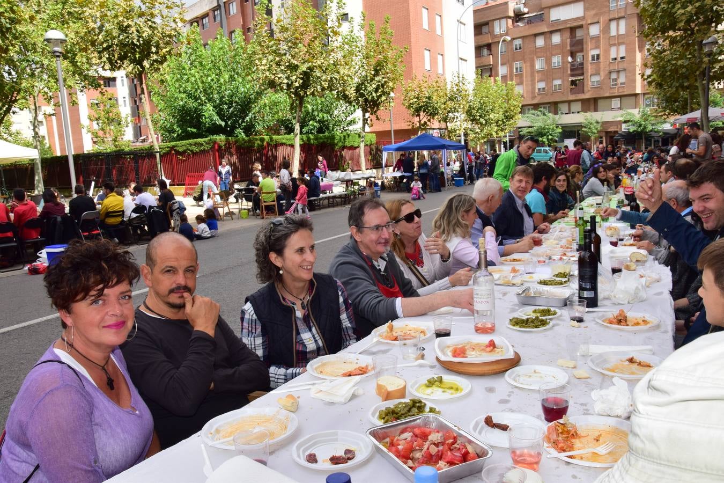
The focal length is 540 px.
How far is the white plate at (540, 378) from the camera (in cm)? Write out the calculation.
Endpoints: (504, 377), (568, 377)
Physical span ≈ 29.2 cm
Apparent span = 568 − 504 = 64 px
Depth = focal length × physical span / apparent span = 540 × 29.2 / 64 = 246.4 cm
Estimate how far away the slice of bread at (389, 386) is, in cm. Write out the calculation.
Endpoints: (375, 388), (406, 388)
Physical span ≈ 13.1 cm
Apparent span = 406 − 375 = 31 px
Depth = focal length × physical span / apparent span = 540 × 13.1 / 31 = 228.2 cm
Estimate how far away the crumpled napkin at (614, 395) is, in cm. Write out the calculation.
Endpoints: (614, 376), (614, 417)
Physical span ≈ 15.4 cm
Apparent span = 417 − 376 = 41 px
Depth = focal length × physical span / apparent span = 540 × 15.4 / 41 = 202.8 cm
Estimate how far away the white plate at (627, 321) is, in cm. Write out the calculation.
Endpoints: (597, 318), (655, 326)
Physical span ≈ 35.1 cm
Apparent span = √((655 − 597)² + (326 − 318)²) = 59 px
Depth = focal length × physical span / apparent span = 540 × 35.1 / 59 = 321.3 cm
